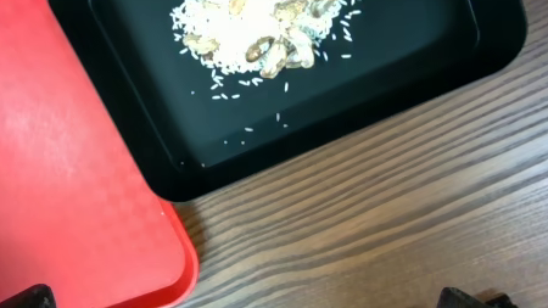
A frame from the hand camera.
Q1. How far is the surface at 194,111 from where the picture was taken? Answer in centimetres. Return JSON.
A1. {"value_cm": 30.9}

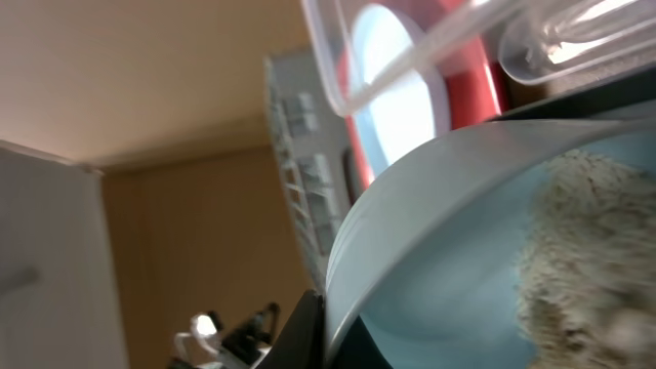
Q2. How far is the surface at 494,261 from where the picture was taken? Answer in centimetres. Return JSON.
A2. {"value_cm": 14.3}

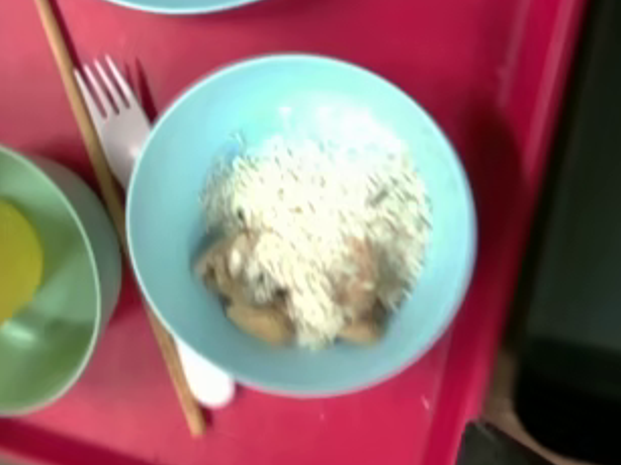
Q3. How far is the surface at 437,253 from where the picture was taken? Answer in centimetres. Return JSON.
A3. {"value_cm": 24.6}

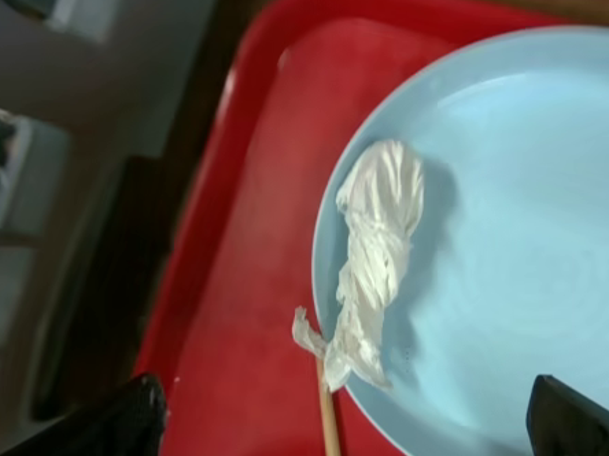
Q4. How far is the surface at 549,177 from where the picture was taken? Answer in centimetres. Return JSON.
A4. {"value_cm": 17.5}

